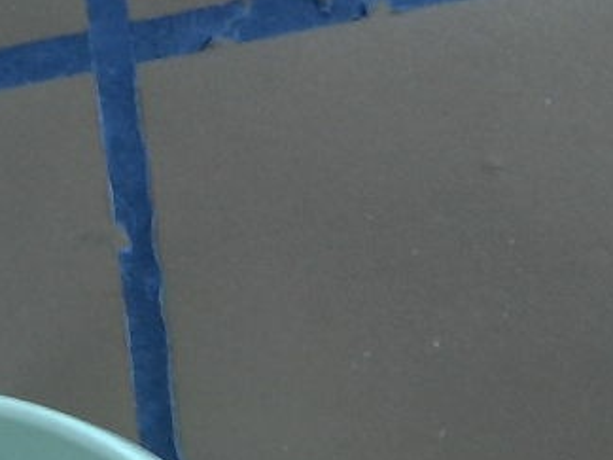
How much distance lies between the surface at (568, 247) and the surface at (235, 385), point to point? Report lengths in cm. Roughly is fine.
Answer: 8 cm
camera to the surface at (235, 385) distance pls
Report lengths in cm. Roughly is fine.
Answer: 19 cm
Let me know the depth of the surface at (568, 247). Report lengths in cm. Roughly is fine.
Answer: 18 cm
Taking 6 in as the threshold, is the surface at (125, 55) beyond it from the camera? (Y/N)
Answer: Y
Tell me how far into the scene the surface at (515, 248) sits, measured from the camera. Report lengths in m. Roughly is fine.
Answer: 0.19 m
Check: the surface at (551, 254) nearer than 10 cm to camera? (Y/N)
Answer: N
